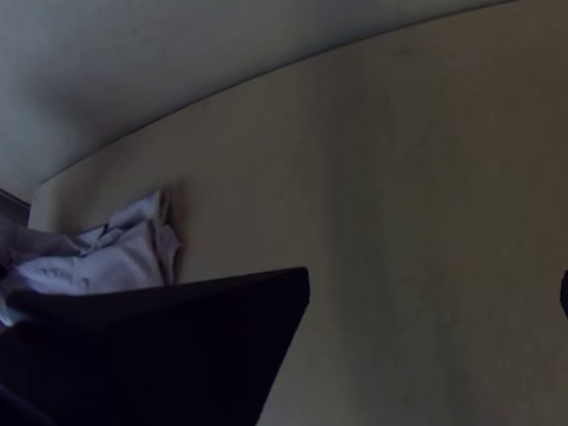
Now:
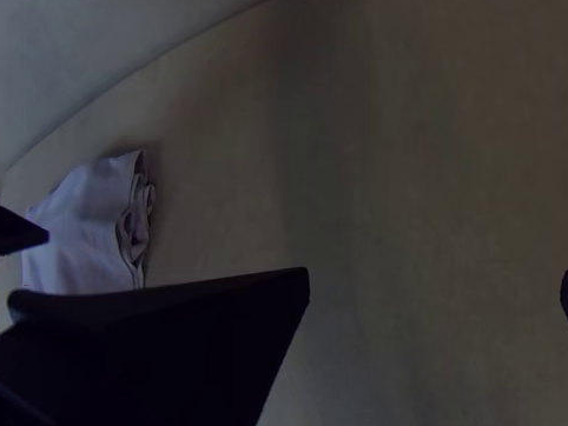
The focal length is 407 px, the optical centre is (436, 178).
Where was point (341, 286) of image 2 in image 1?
[392, 338]
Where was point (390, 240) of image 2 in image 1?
[441, 299]
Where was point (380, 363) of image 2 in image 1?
[425, 408]
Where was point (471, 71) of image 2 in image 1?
[522, 142]
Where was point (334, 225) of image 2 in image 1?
[388, 281]
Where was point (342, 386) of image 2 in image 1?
out of view
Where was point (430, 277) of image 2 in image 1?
[477, 334]
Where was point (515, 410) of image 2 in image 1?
out of view
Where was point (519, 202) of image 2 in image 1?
[560, 270]
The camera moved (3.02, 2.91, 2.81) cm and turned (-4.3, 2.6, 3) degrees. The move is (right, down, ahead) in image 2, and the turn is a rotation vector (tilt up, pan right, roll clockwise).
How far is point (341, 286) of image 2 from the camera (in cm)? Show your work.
Match in image 1: (392, 338)
Lens distortion: too large to triangulate
Depth by eye ≈ 31.1 cm
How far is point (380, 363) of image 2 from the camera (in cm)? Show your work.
Match in image 1: (425, 408)
Lens distortion: too large to triangulate
Depth by eye ≈ 28.7 cm
